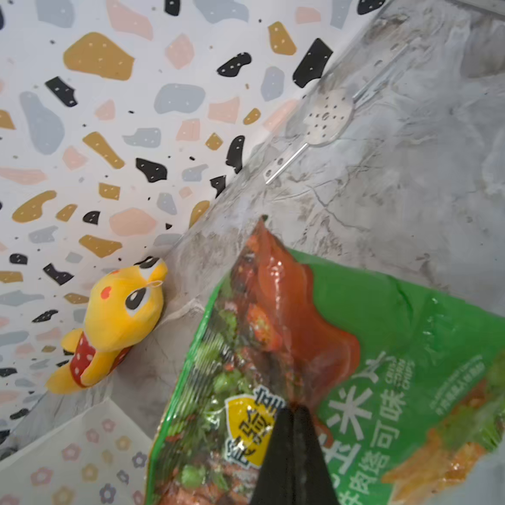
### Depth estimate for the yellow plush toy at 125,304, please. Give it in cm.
35.3 centimetres

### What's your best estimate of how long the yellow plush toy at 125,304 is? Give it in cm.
20.9 centimetres

